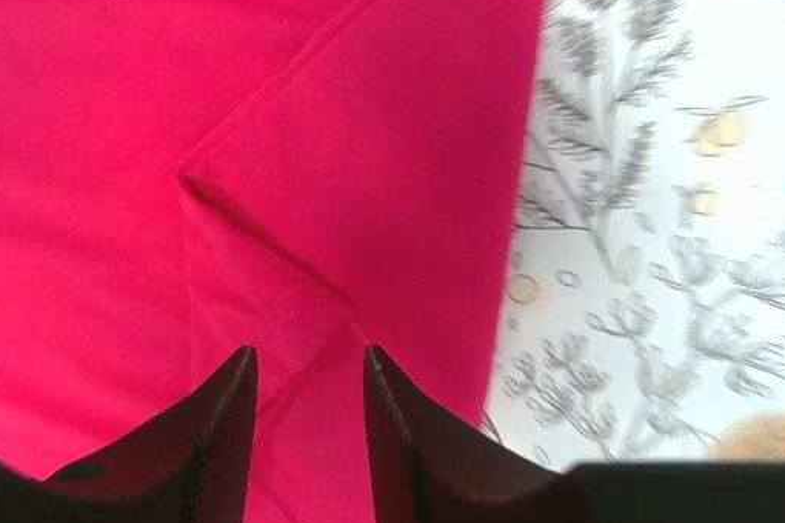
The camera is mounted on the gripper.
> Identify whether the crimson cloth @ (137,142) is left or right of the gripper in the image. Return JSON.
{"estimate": "left"}
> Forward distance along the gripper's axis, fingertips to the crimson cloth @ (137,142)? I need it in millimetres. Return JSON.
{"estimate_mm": 85}
